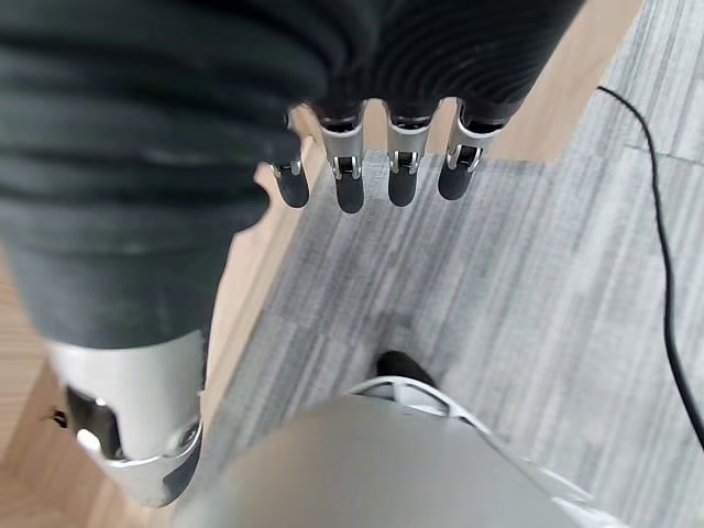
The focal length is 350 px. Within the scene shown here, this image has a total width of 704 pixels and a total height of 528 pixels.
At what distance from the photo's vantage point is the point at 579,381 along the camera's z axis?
54.6cm

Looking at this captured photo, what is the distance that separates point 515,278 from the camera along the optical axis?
1.942 feet

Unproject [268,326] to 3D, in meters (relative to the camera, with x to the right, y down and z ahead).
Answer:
(-0.130, 0.090, 0.674)

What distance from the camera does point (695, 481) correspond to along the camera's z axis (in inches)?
19.35

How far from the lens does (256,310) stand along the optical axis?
0.667 meters

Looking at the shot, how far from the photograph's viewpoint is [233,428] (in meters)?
0.652

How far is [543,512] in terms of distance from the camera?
0.489 feet

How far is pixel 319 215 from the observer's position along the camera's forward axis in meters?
0.693

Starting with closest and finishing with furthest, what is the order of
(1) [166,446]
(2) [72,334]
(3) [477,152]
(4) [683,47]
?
(2) [72,334] < (1) [166,446] < (3) [477,152] < (4) [683,47]

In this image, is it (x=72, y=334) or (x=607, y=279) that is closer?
(x=72, y=334)

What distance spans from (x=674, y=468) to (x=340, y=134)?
27.73 inches

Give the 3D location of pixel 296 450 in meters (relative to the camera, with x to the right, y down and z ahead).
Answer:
(-0.019, 0.084, 0.172)

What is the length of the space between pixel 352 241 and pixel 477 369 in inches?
12.38

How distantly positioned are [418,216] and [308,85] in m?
0.612

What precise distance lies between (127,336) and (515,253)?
63.9cm

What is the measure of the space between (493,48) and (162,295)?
77 millimetres

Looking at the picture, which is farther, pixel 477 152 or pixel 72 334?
pixel 477 152

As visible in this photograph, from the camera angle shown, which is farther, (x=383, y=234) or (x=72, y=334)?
(x=383, y=234)

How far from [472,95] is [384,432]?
160 mm

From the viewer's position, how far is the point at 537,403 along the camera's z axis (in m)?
0.553

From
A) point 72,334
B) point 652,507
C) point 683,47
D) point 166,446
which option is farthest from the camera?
point 683,47

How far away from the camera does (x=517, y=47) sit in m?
0.067

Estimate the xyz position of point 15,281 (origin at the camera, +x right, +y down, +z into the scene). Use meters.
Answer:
(-0.056, 0.000, 0.061)
